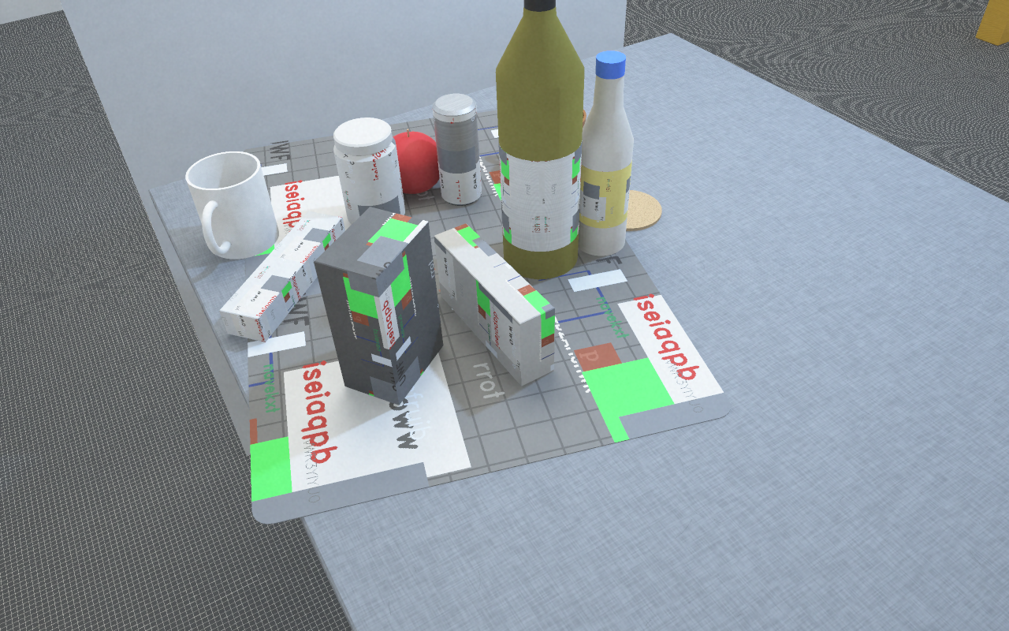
Verify: width of the mug near 232,207 > 0.06 m? Yes
Of the mug near 232,207 and the box near 496,304, which is a longer way from the camera? The mug
Give me the longest visible dimension of the mug near 232,207. 0.131 m
What is the distance between the camera and the bottle near 605,162? 0.838 m
Along its longest axis, how long is the box near 496,304? 0.183 m
